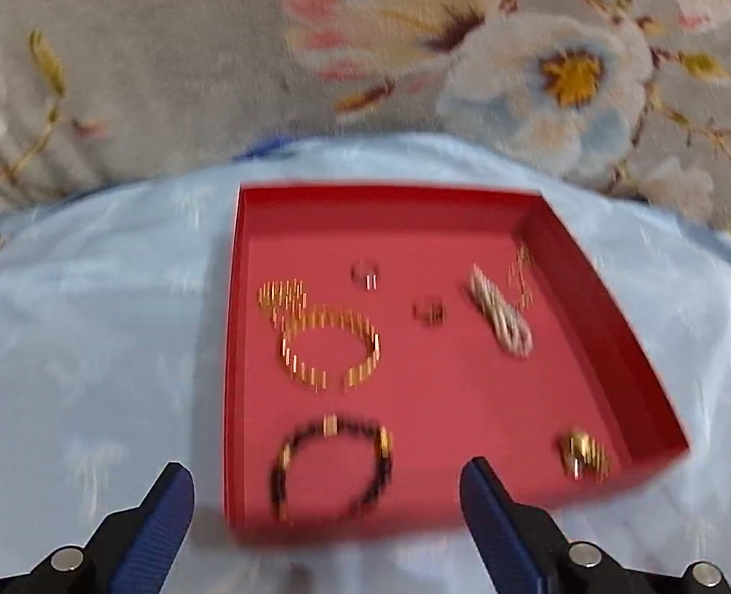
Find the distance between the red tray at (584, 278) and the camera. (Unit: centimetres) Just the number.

30.5

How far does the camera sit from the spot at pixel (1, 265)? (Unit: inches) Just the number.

11.7

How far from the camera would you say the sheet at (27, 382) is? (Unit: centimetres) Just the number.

23.9

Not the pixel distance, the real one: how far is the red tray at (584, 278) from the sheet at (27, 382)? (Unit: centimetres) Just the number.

39.4

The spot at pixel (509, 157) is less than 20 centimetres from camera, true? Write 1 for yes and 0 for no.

0

